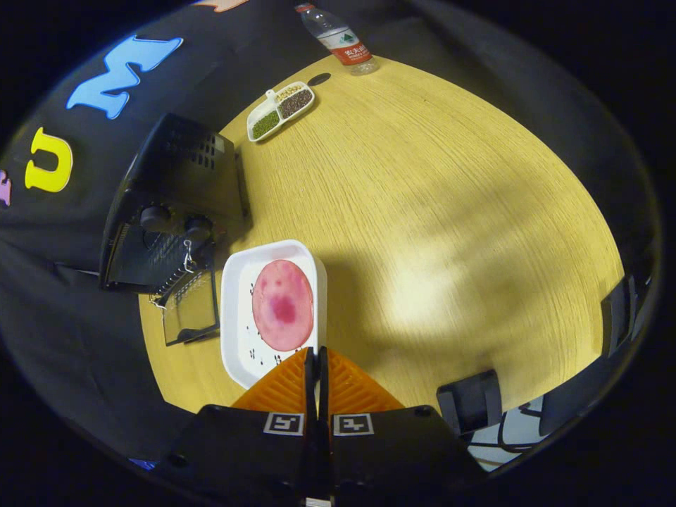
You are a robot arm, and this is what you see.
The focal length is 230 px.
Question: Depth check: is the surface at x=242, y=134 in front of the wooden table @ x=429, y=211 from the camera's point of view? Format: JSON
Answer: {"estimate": false}

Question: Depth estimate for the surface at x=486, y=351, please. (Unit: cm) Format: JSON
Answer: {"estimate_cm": 13.2}

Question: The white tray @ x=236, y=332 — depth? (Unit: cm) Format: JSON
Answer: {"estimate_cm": 21.0}

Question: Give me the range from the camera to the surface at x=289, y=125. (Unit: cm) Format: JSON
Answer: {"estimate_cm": 35.1}

